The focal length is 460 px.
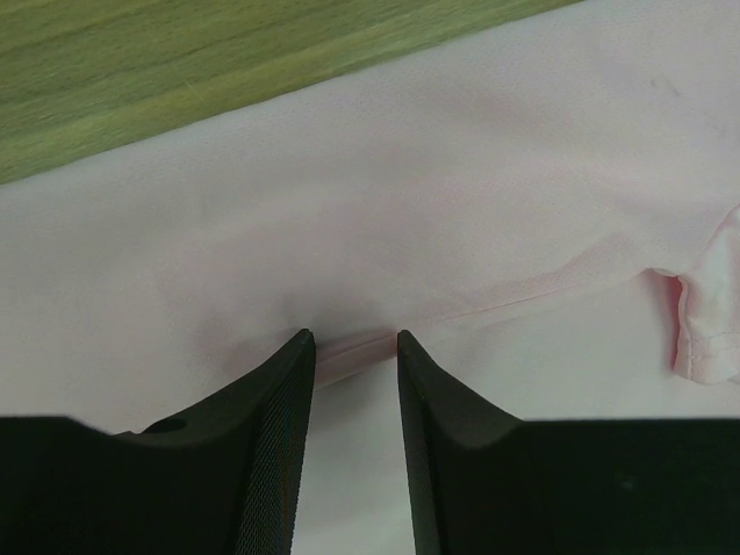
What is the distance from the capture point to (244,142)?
134mm

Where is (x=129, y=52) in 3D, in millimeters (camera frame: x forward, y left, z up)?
(124, 65, 61)

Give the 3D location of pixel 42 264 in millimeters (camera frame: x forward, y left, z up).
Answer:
(130, 94, 4)

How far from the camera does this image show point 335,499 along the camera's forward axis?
16.9cm

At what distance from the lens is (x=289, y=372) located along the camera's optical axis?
0.105 meters

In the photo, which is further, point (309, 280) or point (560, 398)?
point (560, 398)

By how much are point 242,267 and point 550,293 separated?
10.9 cm

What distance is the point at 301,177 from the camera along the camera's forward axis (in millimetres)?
139

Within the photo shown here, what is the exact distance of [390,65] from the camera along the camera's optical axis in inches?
5.37

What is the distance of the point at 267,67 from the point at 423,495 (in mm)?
118

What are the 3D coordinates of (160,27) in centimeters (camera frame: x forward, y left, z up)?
(12.4, 5.7, 6.8)

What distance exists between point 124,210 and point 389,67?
0.088 metres

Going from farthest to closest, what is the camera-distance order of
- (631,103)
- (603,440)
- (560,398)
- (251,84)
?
(560,398) → (631,103) → (251,84) → (603,440)

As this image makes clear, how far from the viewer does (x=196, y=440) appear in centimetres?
6.2

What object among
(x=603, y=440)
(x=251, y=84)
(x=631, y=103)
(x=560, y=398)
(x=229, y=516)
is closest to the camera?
(x=603, y=440)

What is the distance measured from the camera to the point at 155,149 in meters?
0.129

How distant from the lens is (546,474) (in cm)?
3.1

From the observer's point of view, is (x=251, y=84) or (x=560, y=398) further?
(x=560, y=398)

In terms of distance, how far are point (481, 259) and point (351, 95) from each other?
0.068 m

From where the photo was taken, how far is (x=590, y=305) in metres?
0.171

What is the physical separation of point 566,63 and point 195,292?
13.9cm

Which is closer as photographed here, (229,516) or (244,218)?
(229,516)

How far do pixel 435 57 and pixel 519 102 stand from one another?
31 millimetres
